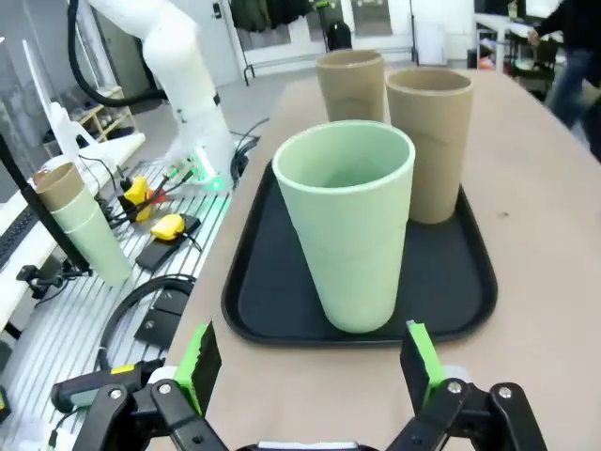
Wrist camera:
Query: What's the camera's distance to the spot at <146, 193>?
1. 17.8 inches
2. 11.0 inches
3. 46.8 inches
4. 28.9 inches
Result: 4
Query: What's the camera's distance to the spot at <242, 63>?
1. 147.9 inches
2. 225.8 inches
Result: 1
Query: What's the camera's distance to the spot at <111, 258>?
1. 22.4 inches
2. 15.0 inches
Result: 1
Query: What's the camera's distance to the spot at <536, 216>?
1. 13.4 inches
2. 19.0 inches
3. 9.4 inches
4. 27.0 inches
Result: 1
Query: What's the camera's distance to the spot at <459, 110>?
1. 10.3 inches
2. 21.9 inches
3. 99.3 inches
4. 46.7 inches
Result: 1
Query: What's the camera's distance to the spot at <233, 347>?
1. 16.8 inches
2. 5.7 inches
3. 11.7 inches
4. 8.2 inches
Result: 3
